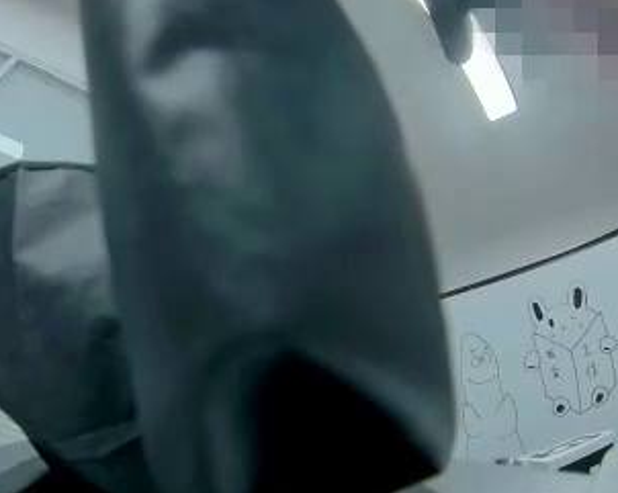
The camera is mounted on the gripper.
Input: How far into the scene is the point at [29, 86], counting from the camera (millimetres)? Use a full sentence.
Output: The depth of the point at [29, 86] is 796 millimetres.
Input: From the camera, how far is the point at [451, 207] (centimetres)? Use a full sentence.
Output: Seen from the camera, the point at [451, 207] lies at a depth of 125.2 centimetres.
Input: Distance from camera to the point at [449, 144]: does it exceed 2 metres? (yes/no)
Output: No
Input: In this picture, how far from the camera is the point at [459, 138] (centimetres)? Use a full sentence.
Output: Measured from the camera, the point at [459, 138] is 130.6 centimetres away.
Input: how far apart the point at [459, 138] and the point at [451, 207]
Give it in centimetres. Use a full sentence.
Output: Measured point to point, the point at [459, 138] and the point at [451, 207] are 30.5 centimetres apart.
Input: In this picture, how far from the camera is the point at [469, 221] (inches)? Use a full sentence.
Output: In this image, the depth of the point at [469, 221] is roughly 45.6 inches.
